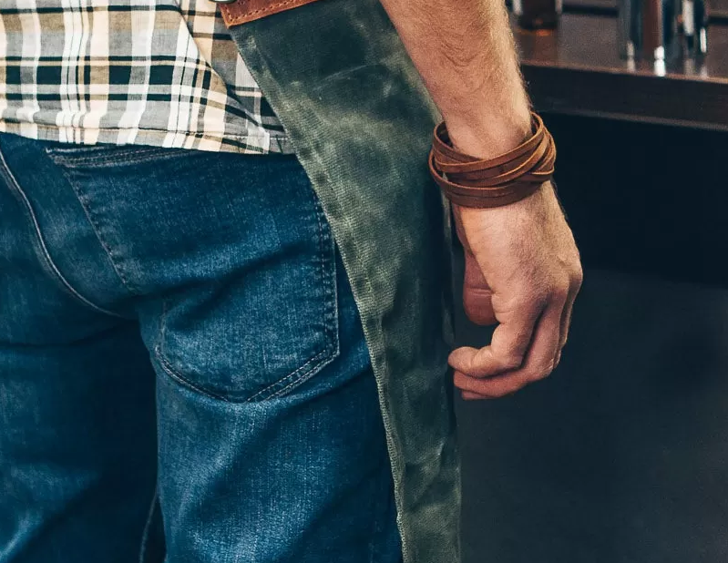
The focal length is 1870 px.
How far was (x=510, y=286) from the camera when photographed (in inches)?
43.8

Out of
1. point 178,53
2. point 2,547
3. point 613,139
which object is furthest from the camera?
point 613,139

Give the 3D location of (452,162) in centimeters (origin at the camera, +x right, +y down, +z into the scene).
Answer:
(5, -7, 110)

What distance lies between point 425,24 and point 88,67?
20 cm

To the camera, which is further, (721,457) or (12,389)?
(721,457)

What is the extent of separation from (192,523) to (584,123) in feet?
2.16

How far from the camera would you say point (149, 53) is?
1094 mm

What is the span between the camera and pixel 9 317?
4.01 feet

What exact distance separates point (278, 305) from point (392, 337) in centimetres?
7

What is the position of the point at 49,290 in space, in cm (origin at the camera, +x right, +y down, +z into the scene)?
(-20, 1, 120)

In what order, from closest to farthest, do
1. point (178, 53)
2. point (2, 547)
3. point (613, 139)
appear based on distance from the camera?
1. point (178, 53)
2. point (2, 547)
3. point (613, 139)

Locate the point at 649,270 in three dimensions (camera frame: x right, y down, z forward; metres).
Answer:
(0.26, -0.01, 1.69)

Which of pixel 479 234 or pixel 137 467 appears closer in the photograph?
pixel 479 234

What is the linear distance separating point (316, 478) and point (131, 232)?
18 centimetres

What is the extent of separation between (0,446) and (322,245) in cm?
32

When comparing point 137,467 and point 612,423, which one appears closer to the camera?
point 137,467

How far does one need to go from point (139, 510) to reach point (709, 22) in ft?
2.13

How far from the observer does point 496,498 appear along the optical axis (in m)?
1.88

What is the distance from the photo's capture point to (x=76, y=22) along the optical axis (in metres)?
1.11

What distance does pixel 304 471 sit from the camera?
3.68ft

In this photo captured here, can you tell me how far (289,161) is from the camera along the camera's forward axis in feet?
3.61

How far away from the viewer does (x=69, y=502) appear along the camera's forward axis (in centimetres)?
129

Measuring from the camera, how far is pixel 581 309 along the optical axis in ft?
5.82
